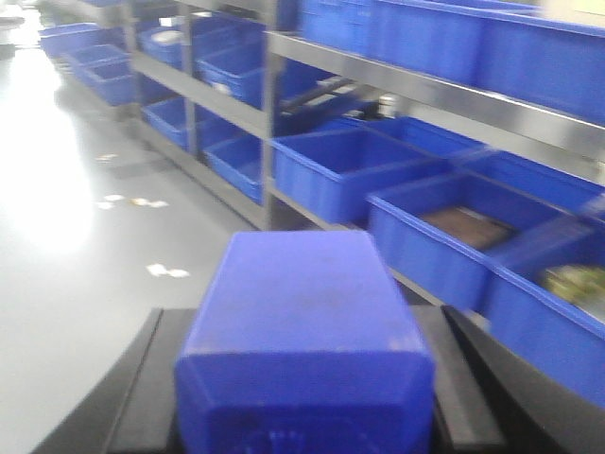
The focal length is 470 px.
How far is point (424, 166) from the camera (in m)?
1.560
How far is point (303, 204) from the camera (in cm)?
152.1
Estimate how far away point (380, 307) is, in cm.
8.6
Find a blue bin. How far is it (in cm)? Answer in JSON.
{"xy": [305, 358], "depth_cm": 7.4}
